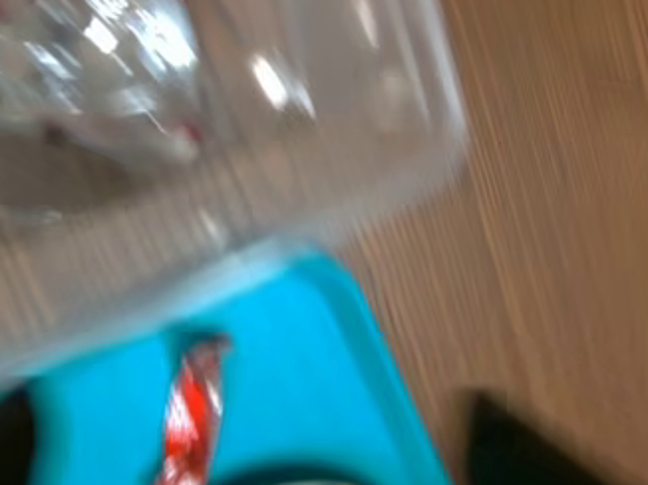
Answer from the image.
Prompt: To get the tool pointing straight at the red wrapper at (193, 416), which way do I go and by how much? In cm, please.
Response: Translate 2.7 cm left and 15.4 cm down.

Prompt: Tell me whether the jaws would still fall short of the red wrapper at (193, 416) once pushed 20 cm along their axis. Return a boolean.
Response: False

